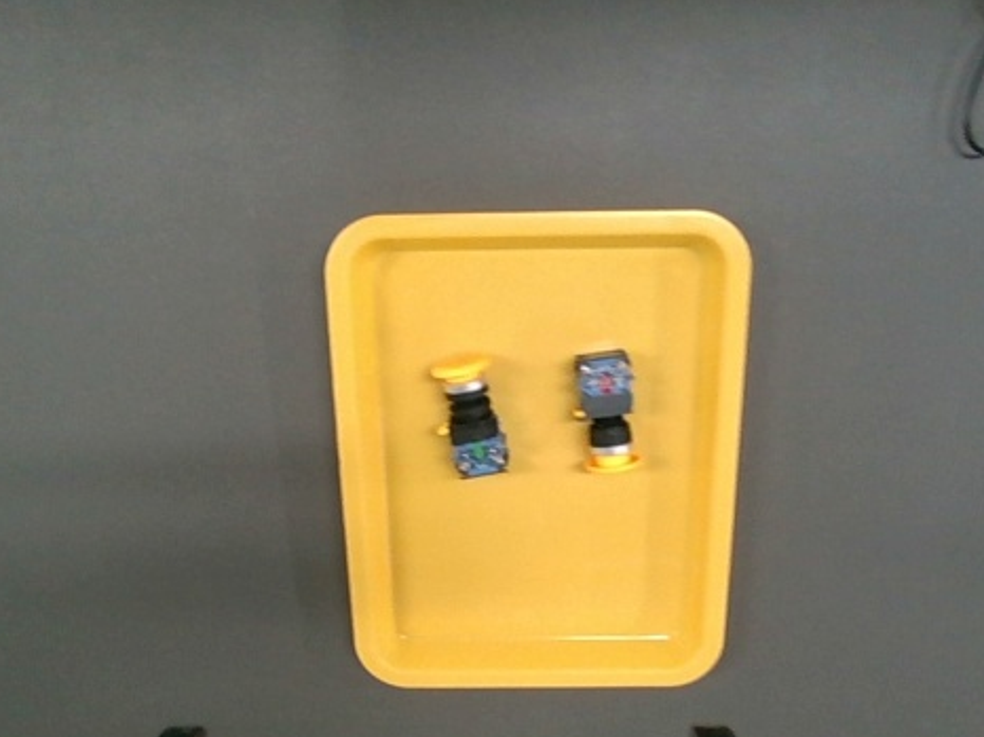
For my lab report, what is the width of the yellow tray at pixel (x=535, y=575)? Measure in m. Tell me briefly. -> 0.265m
